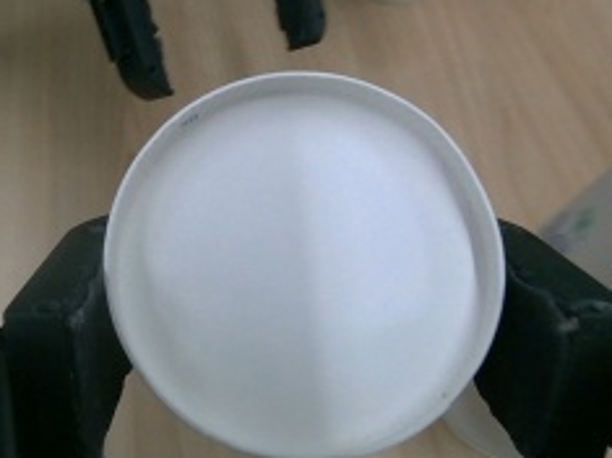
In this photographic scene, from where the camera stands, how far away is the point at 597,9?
1.263 feet

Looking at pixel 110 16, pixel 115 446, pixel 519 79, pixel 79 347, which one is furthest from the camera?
pixel 519 79

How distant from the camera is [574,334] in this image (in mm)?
73

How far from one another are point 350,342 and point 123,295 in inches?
1.25

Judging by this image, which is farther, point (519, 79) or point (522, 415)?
point (519, 79)

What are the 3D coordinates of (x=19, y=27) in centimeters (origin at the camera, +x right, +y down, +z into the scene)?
(-20.5, -14.5, 38.4)

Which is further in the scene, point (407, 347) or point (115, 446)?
point (115, 446)

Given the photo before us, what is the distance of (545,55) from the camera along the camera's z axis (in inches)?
14.47

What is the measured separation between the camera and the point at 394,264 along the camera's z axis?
8.2 centimetres

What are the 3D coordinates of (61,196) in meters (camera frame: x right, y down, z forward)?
(-0.145, -0.019, 0.322)

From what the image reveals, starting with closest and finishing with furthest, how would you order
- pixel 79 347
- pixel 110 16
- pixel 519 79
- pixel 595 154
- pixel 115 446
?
1. pixel 79 347
2. pixel 110 16
3. pixel 115 446
4. pixel 595 154
5. pixel 519 79

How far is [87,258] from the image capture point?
0.078m

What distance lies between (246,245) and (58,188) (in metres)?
0.282

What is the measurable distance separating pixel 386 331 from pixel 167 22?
360mm

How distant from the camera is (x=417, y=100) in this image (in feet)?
1.157

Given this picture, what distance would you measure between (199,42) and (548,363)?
13.70 inches

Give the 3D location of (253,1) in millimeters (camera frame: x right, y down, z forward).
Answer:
(-37, -160, 393)

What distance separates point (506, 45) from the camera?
1.219 feet

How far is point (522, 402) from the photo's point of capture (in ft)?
0.269

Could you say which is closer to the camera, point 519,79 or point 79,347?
point 79,347

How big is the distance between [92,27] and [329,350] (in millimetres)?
377

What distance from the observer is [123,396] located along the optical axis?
0.272 m

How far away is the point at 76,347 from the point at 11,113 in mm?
338
